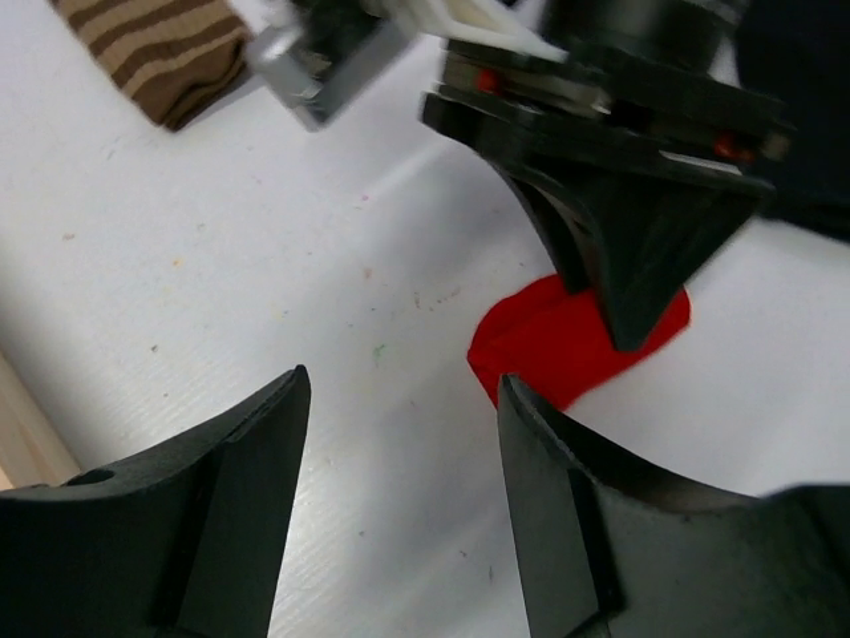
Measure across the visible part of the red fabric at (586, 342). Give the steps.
Physical size ≈ 5.5 cm
Endpoints: (545, 278), (609, 379)
Size in pixels = √((609 − 545)² + (379 − 278)²) = 120 px
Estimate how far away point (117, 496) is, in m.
0.06
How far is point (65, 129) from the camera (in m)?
0.27
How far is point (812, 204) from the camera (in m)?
0.27
